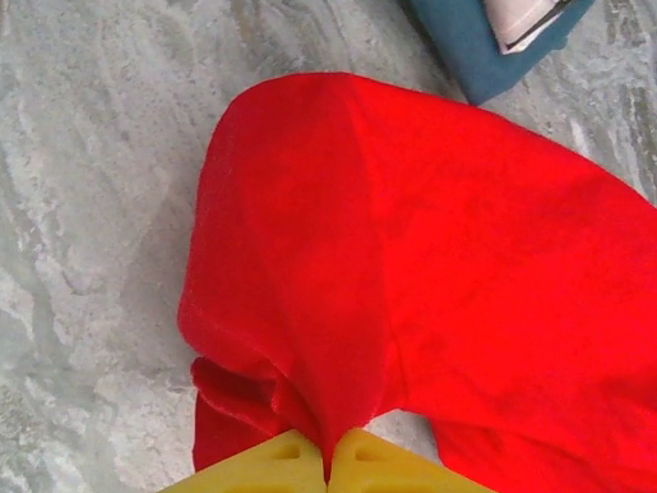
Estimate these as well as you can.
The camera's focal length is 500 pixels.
Could you work out the distance between the surface at (516, 180) and the surface at (83, 446)? [cm] A rough figure will do. Just the number.
25
What is the depth value of the surface at (596, 402)? [cm] A rough figure will do. Just the number.
29
Give me the direct distance from the surface at (602, 59) to the surface at (596, 402). [cm] A rough figure will do. Just the number.
26
Guess how far the surface at (157, 244) is from the lens. [cm] A rough figure will do. Just the number.
23
Of the surface at (83, 446) and the surface at (516, 180), which is a longer way from the camera?
surface at (516, 180)
Give me the range from the camera to the surface at (47, 477). [cm] A rough figure will do. Just the number.
20
Camera distance of the surface at (602, 59)? [cm] A rough figure will do. Just the number.
40
